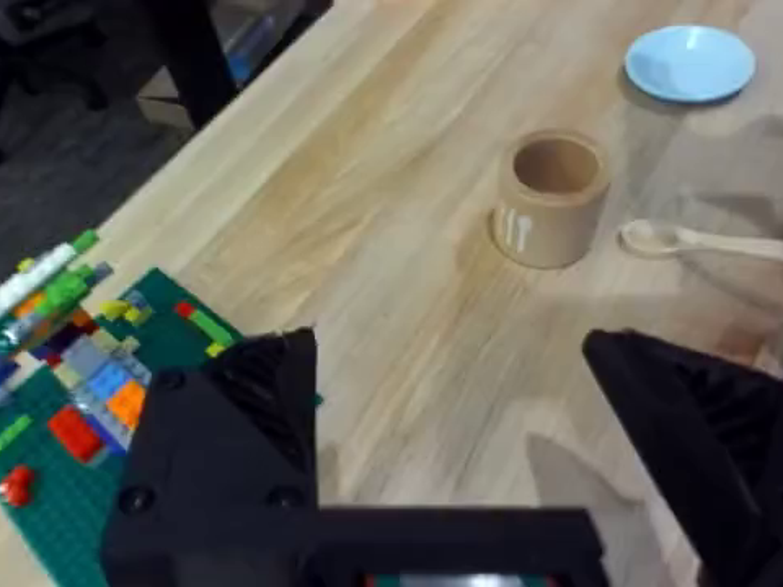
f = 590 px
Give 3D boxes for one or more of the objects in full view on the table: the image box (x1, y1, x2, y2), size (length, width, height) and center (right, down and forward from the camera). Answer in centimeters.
brown cup: [491, 130, 610, 269], [5.8, 5.4, 5.8], [8.8, -5.1, 35.9] cm

